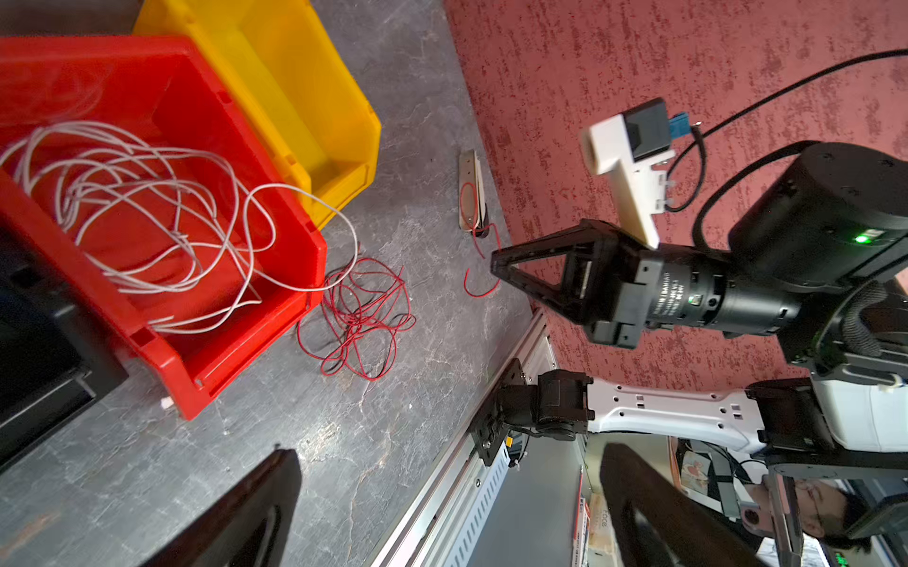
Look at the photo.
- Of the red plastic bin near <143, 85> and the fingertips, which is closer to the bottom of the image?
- the fingertips
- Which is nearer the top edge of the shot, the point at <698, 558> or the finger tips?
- the finger tips
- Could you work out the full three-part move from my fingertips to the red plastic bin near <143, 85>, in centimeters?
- 18.6 cm to the left, then 10.0 cm up, then 16.0 cm forward
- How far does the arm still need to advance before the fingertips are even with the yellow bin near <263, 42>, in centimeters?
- 29.6 cm
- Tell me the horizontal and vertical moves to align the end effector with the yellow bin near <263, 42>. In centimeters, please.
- 17.4 cm to the left, then 14.0 cm up
